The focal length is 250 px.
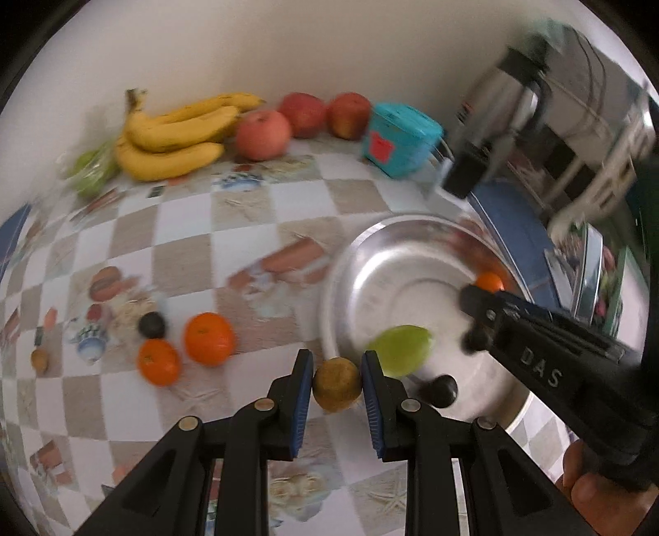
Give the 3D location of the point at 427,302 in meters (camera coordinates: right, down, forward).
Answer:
(0.092, 0.012, 0.238)

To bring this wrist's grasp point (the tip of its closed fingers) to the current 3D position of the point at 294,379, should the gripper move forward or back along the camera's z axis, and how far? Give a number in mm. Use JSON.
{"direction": "back", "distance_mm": 37}

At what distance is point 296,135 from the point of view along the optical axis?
1.048 feet

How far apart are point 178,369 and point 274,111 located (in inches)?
11.91

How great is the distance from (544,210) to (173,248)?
0.685m

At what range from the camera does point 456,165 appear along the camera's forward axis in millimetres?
246

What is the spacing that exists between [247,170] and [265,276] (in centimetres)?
15.6

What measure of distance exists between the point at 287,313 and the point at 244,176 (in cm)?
18.3

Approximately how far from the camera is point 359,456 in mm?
165

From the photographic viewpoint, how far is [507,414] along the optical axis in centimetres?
17.3

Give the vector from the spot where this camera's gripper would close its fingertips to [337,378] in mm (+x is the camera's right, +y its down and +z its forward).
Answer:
(2, 6, -18)

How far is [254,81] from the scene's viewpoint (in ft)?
0.940

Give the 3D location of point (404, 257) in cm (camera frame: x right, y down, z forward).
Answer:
(7.3, -3.4, 25.4)

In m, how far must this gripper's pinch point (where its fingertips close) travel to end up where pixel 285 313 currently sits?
0.089

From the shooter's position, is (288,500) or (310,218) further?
(310,218)

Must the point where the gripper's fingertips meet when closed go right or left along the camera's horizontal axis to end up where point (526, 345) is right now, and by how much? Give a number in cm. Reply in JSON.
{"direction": "right", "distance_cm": 6.7}

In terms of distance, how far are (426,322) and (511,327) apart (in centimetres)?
15.7

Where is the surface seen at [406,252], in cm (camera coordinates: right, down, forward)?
(7.6, -3.9, 25.5)

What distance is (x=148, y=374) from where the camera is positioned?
141 mm

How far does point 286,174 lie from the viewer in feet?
0.930

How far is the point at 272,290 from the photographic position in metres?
0.215

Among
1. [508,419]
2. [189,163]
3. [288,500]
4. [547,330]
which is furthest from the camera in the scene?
[189,163]

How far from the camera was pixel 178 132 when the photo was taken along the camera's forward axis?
0.219 meters

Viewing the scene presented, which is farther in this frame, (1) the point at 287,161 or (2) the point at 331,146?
(2) the point at 331,146

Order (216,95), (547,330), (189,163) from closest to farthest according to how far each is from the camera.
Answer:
1. (547,330)
2. (189,163)
3. (216,95)

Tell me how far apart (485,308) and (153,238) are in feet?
0.976

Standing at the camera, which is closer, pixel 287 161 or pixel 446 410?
pixel 446 410
